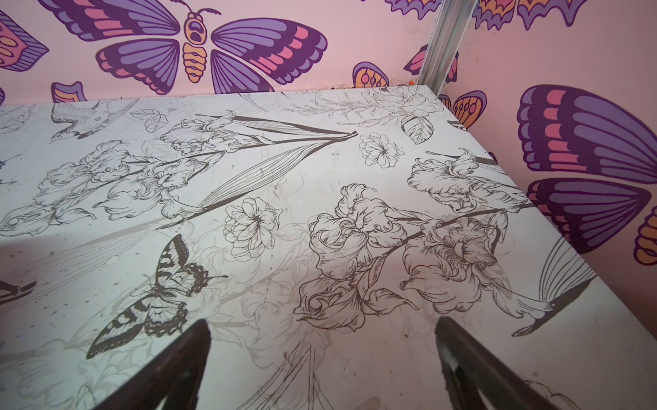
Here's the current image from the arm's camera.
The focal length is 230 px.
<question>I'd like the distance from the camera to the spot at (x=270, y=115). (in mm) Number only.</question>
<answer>338</answer>
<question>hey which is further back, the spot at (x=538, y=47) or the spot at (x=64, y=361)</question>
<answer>spot at (x=538, y=47)</answer>
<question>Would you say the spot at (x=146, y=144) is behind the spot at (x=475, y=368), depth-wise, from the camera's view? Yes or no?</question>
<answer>yes</answer>
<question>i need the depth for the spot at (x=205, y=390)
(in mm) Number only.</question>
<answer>143</answer>
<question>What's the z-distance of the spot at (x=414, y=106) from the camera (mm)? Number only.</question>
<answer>368</answer>
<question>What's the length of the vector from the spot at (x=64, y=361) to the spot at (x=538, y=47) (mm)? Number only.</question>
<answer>511</answer>
